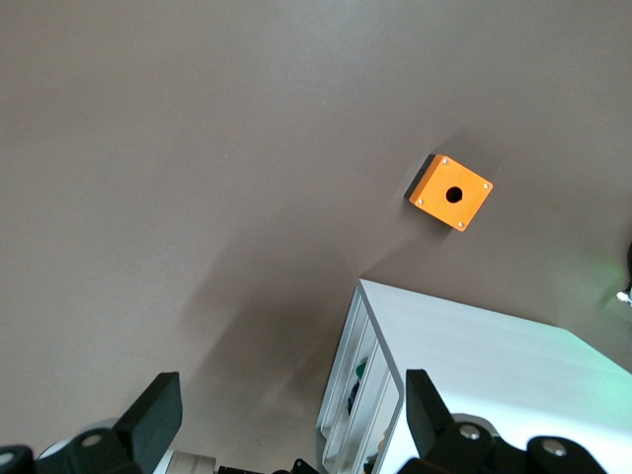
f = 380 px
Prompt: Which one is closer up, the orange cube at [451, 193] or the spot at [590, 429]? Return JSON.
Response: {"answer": "spot at [590, 429]"}

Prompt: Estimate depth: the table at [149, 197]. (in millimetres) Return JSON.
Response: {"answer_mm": 541}

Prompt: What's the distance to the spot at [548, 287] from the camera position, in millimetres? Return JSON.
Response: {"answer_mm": 594}

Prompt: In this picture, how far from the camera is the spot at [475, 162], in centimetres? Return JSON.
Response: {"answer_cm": 53.7}

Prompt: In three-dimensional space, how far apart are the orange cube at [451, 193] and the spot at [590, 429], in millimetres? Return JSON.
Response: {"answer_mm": 286}

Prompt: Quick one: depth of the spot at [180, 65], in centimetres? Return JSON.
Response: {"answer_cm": 49.5}

